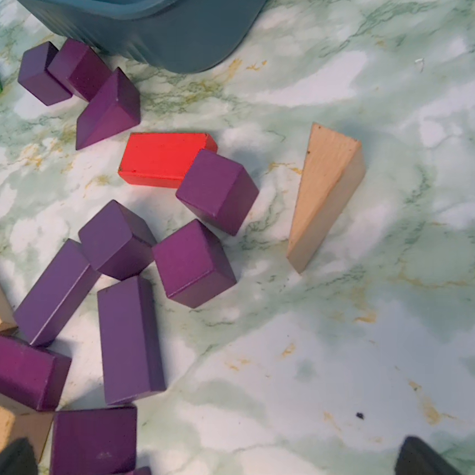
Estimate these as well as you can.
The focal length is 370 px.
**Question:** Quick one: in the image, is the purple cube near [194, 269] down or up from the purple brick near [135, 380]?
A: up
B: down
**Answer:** A

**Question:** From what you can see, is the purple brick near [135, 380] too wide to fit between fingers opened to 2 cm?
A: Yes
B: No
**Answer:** A

